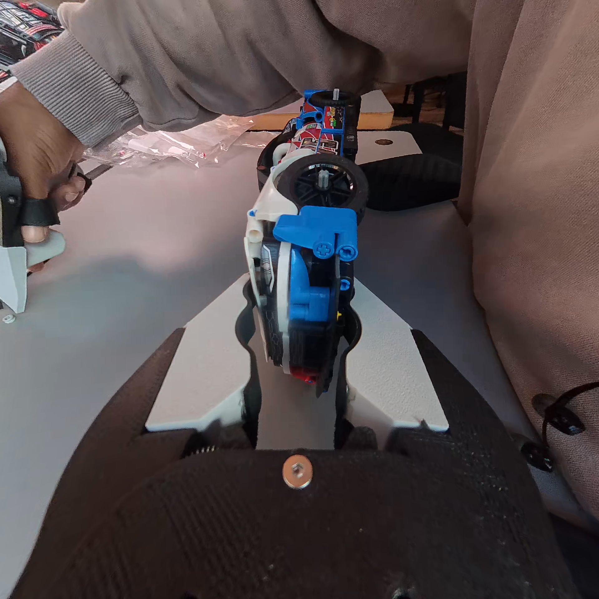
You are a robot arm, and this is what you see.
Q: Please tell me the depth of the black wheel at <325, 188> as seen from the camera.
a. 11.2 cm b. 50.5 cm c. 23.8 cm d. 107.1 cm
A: a
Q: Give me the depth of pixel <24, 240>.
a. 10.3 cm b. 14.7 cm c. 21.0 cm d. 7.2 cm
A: c
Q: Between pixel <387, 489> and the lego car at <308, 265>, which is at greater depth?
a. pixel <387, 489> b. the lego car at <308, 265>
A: b
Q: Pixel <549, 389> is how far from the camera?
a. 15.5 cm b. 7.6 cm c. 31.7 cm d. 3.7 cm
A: a
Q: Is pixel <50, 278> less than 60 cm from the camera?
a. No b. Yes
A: b
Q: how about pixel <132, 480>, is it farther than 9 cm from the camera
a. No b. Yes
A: a
